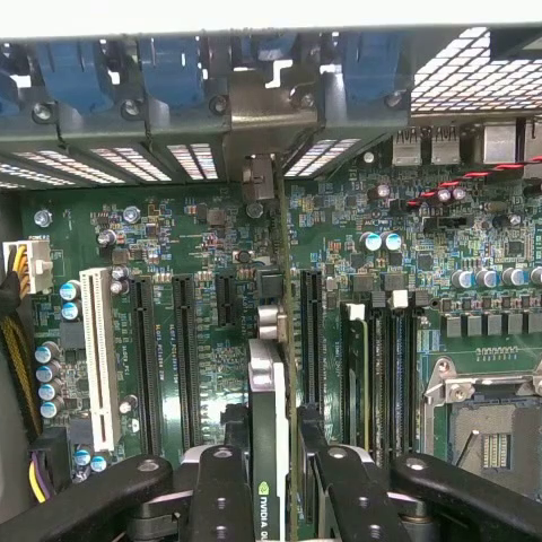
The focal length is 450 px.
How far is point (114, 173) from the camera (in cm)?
16.8
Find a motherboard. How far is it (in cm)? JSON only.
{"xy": [202, 339], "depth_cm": 22.2}
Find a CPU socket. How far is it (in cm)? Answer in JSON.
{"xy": [489, 435], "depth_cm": 23.0}
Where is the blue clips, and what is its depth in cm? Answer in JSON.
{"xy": [168, 68], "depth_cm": 9.1}
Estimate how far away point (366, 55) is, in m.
0.091
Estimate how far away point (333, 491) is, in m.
0.090
